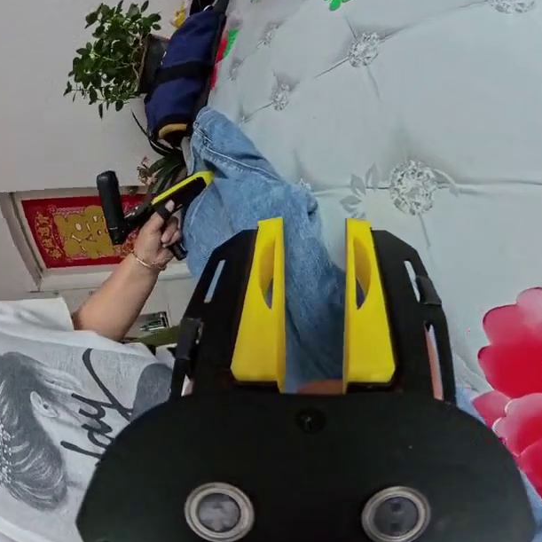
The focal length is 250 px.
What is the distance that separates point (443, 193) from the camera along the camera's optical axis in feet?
0.38

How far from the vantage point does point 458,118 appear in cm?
9.5

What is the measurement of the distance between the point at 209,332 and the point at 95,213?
82.79 inches

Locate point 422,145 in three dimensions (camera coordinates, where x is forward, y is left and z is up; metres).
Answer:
(0.119, -0.091, 0.073)

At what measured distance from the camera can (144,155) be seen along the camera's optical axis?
4.072ft

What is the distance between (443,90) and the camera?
97 millimetres

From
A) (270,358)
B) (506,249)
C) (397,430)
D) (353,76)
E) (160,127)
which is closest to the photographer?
(397,430)

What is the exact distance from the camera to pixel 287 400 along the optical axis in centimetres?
5.4

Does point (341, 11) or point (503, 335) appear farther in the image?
point (341, 11)

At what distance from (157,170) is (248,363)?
1.45 meters

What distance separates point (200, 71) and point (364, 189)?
50.3cm

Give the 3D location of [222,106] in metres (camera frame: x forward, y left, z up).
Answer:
(0.396, 0.099, 0.300)

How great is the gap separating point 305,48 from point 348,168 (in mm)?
152

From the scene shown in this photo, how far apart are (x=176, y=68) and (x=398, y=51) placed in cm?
53.6

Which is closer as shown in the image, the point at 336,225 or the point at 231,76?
the point at 336,225

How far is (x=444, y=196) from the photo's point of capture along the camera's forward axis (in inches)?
4.52

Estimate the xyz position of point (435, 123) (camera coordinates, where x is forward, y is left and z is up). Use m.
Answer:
(0.108, -0.097, 0.083)

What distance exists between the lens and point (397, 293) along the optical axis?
7.6 centimetres

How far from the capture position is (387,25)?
110 millimetres

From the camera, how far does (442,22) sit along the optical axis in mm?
78

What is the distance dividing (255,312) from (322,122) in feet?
0.61

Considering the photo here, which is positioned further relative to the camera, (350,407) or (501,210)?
(501,210)

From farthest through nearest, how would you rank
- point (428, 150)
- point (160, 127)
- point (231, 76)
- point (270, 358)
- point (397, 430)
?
point (160, 127)
point (231, 76)
point (428, 150)
point (270, 358)
point (397, 430)
